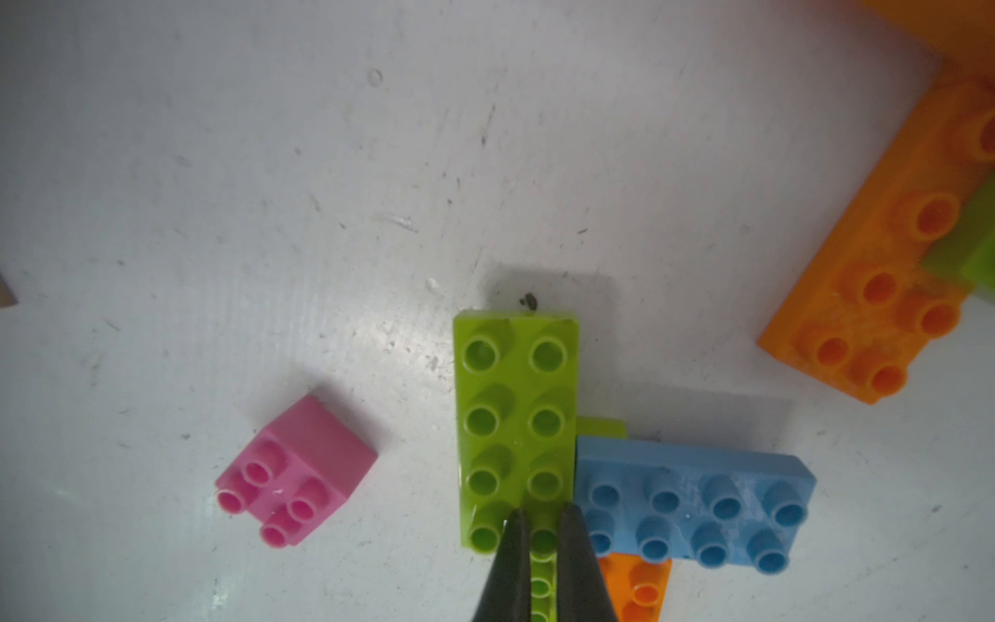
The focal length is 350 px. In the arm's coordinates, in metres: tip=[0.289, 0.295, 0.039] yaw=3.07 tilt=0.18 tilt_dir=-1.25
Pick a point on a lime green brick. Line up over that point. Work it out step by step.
Lime green brick: at (514, 421)
Going straight down, the gripper lands at: (525, 519)
Gap right in the image ≈ -0.003 m
Gap up in the image ≈ 0.029 m
Image right, in the arm's axes = (cos(yaw), sin(yaw)) = (cos(3.07), sin(3.07)) = (-0.997, 0.072)
Image up, in the arm's axes = (-sin(yaw), cos(yaw)) = (-0.072, -0.997)
Move = gap right × image right + gap up × image up = -0.003 × (-0.997, 0.072) + 0.029 × (-0.072, -0.997) = (0.001, -0.029) m
Goal = tip + move = (0.289, 0.295) + (0.001, -0.029) = (0.290, 0.266) m
Distance to move = √(0.001² + (-0.029)²) = 0.029 m
Lined up before moving (within 0.02 m)? 0.029 ≥ 0.02, so no
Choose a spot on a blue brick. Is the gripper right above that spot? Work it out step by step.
Blue brick: at (695, 501)
Going straight down, the gripper lands at: (525, 519)
Gap right in the image ≈ 0.046 m
Gap up in the image ≈ 0.005 m
Image right, in the arm's axes = (cos(yaw), sin(yaw)) = (cos(3.07), sin(3.07)) = (-0.997, 0.072)
Image up, in the arm's axes = (-sin(yaw), cos(yaw)) = (-0.072, -0.997)
Move = gap right × image right + gap up × image up = 0.046 × (-0.997, 0.072) + 0.005 × (-0.072, -0.997) = (-0.046, -0.002) m
Goal = tip + move = (0.289, 0.295) + (-0.046, -0.002) = (0.243, 0.293) m
Distance to move = √((-0.046)² + (-0.002)²) = 0.046 m
Lined up (within 0.02 m)? 0.046 ≥ 0.02, so no
